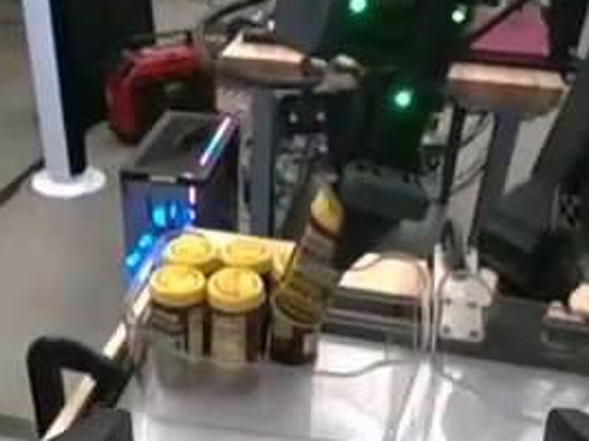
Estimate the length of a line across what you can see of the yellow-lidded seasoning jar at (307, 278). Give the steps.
True size ≈ 4.4 cm
Opposite edges: (283, 271), (334, 286)
Size in the image = √((334 − 283)² + (286 − 271)²) = 53 px
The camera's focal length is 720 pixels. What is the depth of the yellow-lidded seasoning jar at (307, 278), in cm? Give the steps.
Distance from the camera = focal length × true size / size in the image = 720 × 4.4 / 53 = 59.8 cm
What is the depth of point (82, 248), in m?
2.60
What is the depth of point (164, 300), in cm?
60.9
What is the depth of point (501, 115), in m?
1.62
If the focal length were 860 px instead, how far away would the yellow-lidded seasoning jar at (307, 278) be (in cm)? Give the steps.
Distance from the camera = focal length × true size / size in the image = 860 × 4.4 / 53 = 71.4 cm
